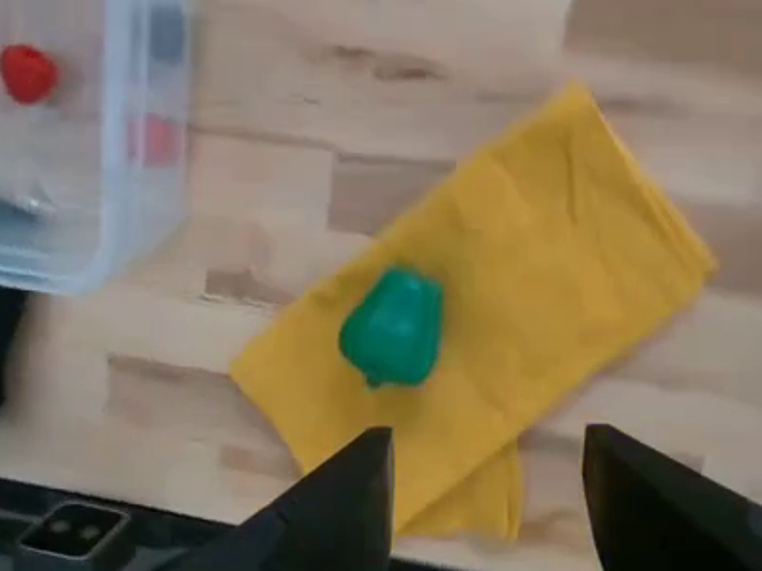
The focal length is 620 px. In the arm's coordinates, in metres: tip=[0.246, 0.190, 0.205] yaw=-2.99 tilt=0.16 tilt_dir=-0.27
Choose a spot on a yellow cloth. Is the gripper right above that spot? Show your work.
Yellow cloth: pixel (581, 268)
Going straight down, the gripper lands at: (521, 266)
Offset right in the picture ≈ 0.029 m
Offset up in the picture ≈ 0.000 m
Picture right, in the arm's axes = (cos(yaw), sin(yaw)) = (cos(-2.99), sin(-2.99)) = (-0.989, -0.151)
Picture up, in the arm's axes = (-sin(yaw), cos(yaw)) = (0.151, -0.989)
Move = offset right × picture right + offset up × picture up = 0.029 × (-0.989, -0.151) + 0.000 × (0.151, -0.989) = (-0.029, -0.004) m
New position = tip + move = (0.246, 0.190) + (-0.029, -0.004) = (0.217, 0.186) m
Distance to move = √((-0.029)² + (-0.004)²) = 0.029 m
Lined up (within 0.02 m)? 0.029 ≥ 0.02, so no
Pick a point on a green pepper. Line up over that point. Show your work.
Green pepper: pixel (390, 327)
Going straight down, the gripper lands at: (521, 266)
Offset right in the picture ≈ -0.056 m
Offset up in the picture ≈ -0.023 m
Picture right, in the arm's axes = (cos(yaw), sin(yaw)) = (cos(-2.99), sin(-2.99)) = (-0.989, -0.151)
Picture up, in the arm's axes = (-sin(yaw), cos(yaw)) = (0.151, -0.989)
Move = offset right × picture right + offset up × picture up = -0.056 × (-0.989, -0.151) + (-0.023) × (0.151, -0.989) = (0.052, 0.031) m
New position = tip + move = (0.246, 0.190) + (0.052, 0.031) = (0.298, 0.221) m
Distance to move = √(0.052² + 0.031²) = 0.061 m
Lined up to begin with (within 0.02 m)? 0.061 ≥ 0.02, so no
